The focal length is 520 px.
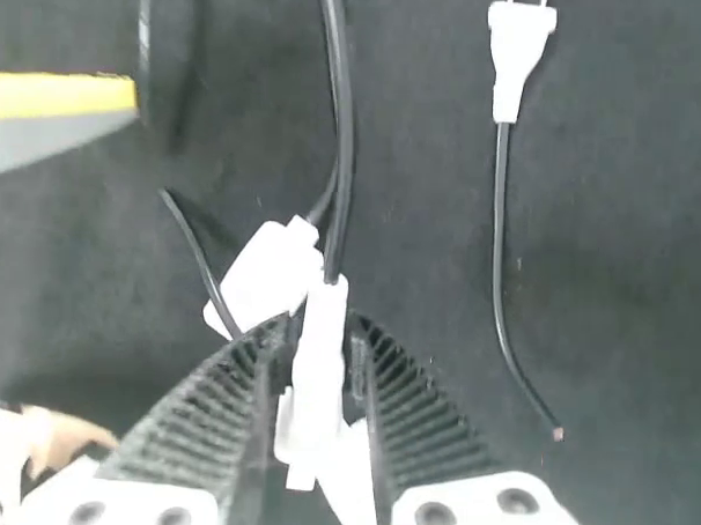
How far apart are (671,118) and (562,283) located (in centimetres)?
7.5

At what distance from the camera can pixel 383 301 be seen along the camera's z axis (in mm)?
224

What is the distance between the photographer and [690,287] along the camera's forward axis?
209mm

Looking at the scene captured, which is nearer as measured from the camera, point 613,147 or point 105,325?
point 613,147

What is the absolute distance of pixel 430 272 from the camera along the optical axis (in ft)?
0.722

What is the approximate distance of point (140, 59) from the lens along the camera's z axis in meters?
0.222

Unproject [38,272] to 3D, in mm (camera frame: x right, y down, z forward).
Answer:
(-142, 4, 241)

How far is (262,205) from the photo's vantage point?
0.225 meters

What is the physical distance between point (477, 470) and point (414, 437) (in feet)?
0.037

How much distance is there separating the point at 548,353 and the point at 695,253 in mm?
68

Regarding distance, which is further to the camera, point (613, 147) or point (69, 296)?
point (69, 296)

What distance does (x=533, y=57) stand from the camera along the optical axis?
203 mm

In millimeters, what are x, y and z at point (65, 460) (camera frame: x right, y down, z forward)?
(-125, 87, 231)

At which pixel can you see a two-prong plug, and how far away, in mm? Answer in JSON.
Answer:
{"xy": [312, 387], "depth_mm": 120}

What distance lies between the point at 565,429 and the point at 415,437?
0.158 metres

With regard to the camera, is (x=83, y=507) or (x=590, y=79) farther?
(x=590, y=79)

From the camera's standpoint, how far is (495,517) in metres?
0.074

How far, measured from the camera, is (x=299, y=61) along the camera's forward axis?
21.5 cm
